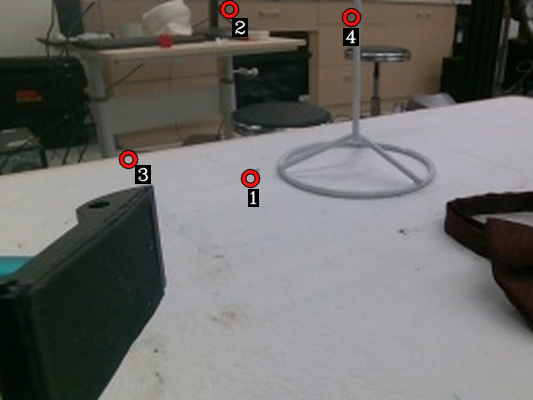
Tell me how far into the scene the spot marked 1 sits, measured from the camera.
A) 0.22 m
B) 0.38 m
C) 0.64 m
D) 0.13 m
B)
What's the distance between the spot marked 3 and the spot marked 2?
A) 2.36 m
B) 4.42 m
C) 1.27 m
A)
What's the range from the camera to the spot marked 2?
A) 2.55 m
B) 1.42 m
A)
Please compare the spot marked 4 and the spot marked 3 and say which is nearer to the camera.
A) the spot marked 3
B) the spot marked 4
A)
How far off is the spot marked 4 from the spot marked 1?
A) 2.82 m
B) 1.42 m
A)
